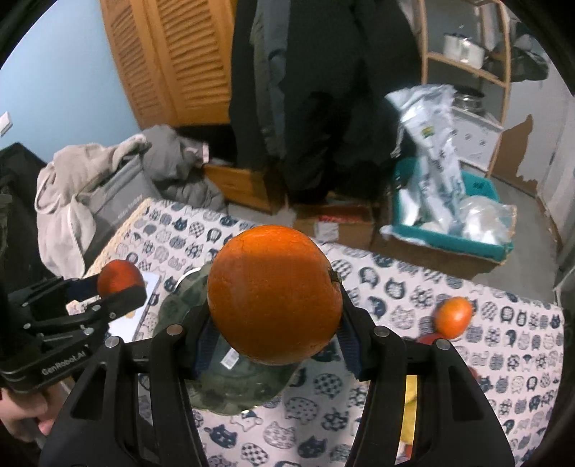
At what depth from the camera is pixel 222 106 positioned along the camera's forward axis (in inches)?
25.63

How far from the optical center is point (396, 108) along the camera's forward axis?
0.338 meters

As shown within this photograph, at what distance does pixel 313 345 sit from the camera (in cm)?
7.9

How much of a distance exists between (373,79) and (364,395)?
0.589 m

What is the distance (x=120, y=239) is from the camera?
0.476 metres

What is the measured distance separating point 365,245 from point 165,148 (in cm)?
81.3

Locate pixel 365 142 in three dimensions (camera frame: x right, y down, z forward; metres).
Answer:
(0.227, -0.233, 0.510)

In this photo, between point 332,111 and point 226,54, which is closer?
point 332,111

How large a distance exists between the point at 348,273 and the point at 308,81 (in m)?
0.384

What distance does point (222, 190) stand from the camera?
3.274ft

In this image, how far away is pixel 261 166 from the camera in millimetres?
651

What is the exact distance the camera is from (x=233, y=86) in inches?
20.15

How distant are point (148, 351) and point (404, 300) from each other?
1.134 ft

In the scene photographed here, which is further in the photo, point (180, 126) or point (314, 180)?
point (180, 126)

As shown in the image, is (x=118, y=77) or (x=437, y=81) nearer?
(x=437, y=81)

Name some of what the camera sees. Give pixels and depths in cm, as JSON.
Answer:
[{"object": "larger orange", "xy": [274, 294], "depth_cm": 7.2}]

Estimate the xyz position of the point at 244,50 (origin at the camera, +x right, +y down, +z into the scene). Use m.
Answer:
(-0.085, -0.463, 0.418)

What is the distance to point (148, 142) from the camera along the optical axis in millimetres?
684
